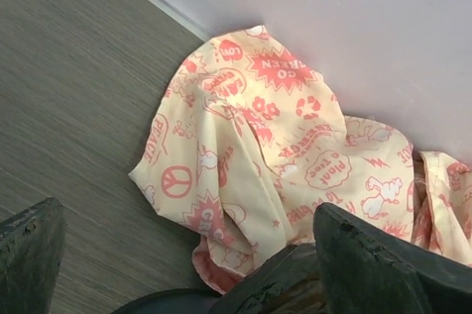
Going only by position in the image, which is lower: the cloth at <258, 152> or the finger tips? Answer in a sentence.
The finger tips are lower in the image.
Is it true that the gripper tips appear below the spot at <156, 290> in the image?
No.
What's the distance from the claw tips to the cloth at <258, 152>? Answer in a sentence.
The cloth at <258, 152> is located 23.0 cm from the end effector's fingertips.
